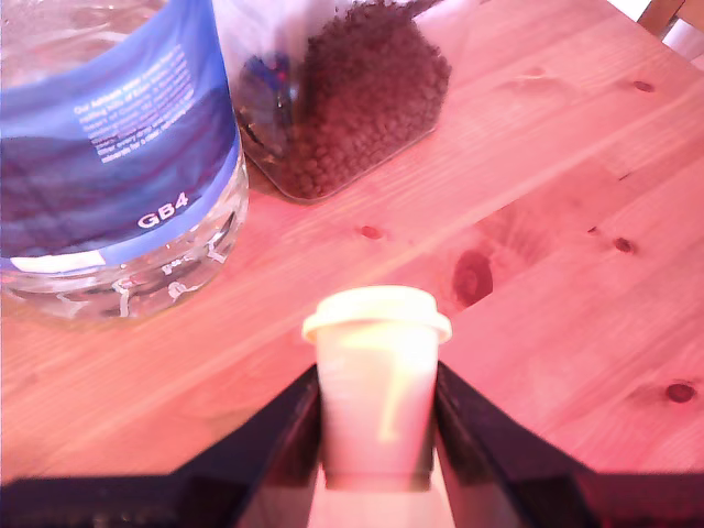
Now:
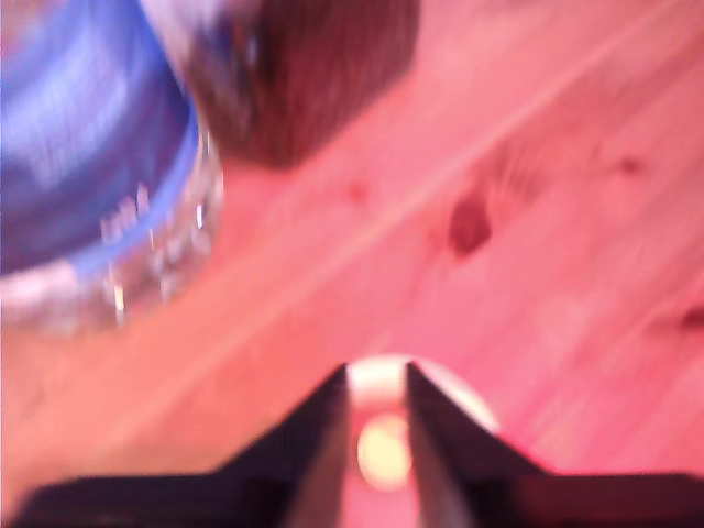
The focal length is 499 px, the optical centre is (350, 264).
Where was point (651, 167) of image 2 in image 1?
[645, 249]
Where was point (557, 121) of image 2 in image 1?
[561, 196]
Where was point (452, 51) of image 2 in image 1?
[472, 122]
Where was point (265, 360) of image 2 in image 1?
[262, 374]
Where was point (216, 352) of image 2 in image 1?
[215, 360]
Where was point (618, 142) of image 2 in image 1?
[616, 222]
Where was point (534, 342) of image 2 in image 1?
[523, 393]
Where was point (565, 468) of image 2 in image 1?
hidden
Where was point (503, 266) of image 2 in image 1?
[500, 318]
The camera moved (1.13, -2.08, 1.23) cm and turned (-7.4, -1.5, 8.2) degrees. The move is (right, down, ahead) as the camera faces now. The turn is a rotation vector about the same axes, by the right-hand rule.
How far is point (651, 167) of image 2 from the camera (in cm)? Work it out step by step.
Match in image 1: (645, 249)
Lens distortion: small
Corrected for the turn = (645, 249) rotated by (7.4, 1.5, -8.2) degrees = (658, 139)
Shift in y = 139 − 167 = -28 px
Pixels from centre = 139 − 264 = -125 px
Depth = (focal length × move down − pixels from centre × move ahead) / shift = (499 × (-2.08) − (-125) × 1.23) / (-28) = (-1037.92 − (-153.75)) / (-28) = -884.17 / (-28) = 31.6 cm
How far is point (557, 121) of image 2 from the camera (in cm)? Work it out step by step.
Match in image 1: (561, 196)
Lens distortion: small
Corrected for the turn = (561, 196) rotated by (7.4, 1.5, -8.2) degrees = (566, 96)
Shift in y = 96 − 121 = -25 px
Pixels from centre = 96 − 264 = -168 px
Depth = (focal length × move down − pixels from centre × move ahead) / shift = (499 × (-2.08) − (-168) × 1.23) / (-25) = (-1037.92 − (-206.64)) / (-25) = -831.28 / (-25) = 33.3 cm
